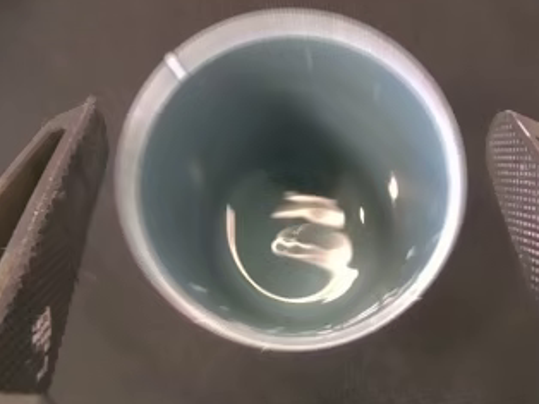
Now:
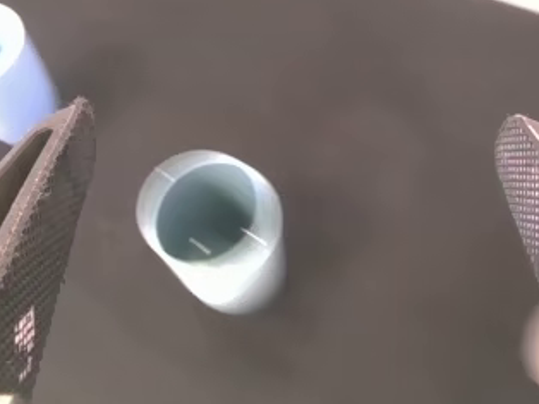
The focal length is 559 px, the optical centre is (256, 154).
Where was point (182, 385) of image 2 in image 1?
out of view
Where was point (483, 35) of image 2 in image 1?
out of view
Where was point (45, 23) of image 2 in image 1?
out of view
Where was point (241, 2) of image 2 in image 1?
out of view
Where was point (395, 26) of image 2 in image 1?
out of view
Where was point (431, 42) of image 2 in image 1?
out of view
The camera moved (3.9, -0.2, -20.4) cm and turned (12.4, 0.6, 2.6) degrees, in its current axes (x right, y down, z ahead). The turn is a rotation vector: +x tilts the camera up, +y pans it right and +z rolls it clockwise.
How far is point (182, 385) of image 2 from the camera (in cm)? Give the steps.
Same point in image 1: out of view, so can't triangulate
Estimated depth ≈ 35.8 cm
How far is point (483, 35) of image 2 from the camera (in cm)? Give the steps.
Same point in image 1: out of view, so can't triangulate
Estimated depth ≈ 48.4 cm
